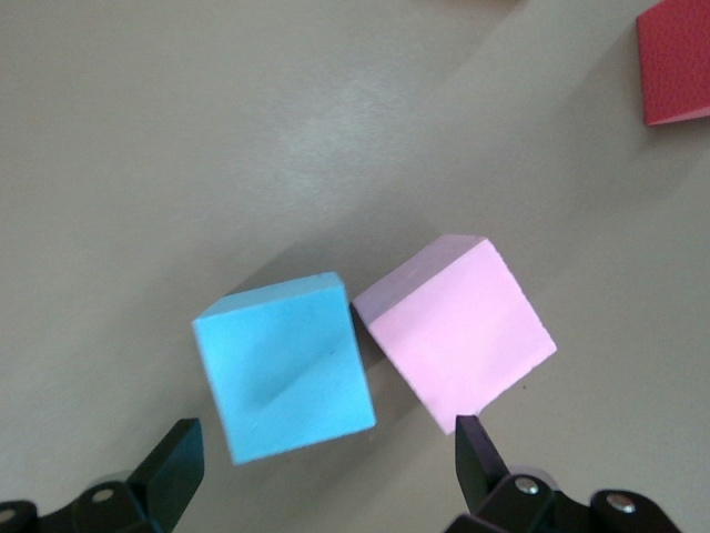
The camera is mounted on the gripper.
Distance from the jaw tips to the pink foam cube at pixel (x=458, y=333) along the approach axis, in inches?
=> 0.5 in
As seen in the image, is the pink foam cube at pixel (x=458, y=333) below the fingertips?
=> no
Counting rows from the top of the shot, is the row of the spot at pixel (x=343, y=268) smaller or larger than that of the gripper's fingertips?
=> smaller
